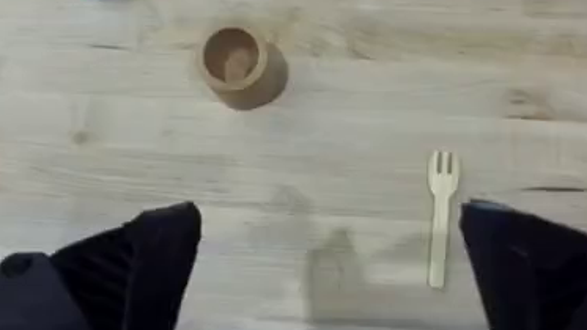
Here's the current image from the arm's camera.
Q1. Tell me how wide the brown cup is. (Unit: centimetres) Spell it out.
A1. Seven centimetres

Q2. Find the distance between the brown cup and the camera. (Unit: centimetres) Spell it out.
A2. Forty-seven centimetres

Q3. Any idea how far the fork near (443, 165) is from the brown cup near (241, 63)? (Unit: centimetres) Spell it out.
A3. Nineteen centimetres

Q4. Find the depth of the fork. (Unit: centimetres) Spell it out.
A4. Forty-eight centimetres

